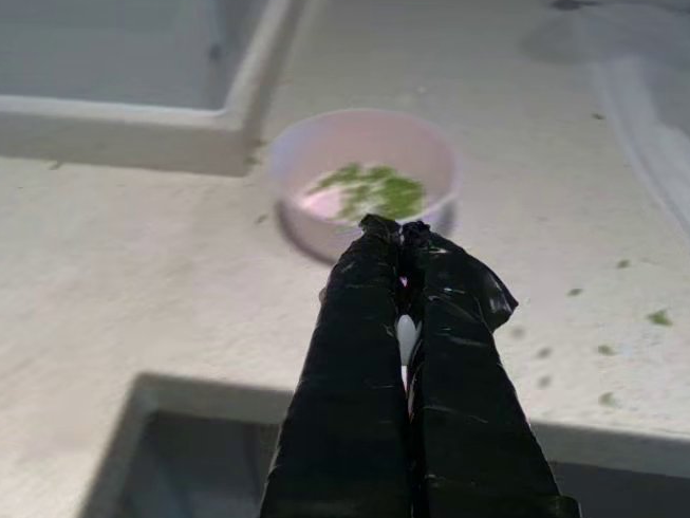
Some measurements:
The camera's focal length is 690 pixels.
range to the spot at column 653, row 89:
58.1 centimetres
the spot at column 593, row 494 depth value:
41.0 centimetres
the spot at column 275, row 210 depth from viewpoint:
46.8 centimetres
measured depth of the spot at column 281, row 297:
41.1 centimetres
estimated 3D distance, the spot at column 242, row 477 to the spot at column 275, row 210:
20.0 centimetres
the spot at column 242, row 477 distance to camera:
50.1 centimetres
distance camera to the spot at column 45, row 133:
49.4 centimetres
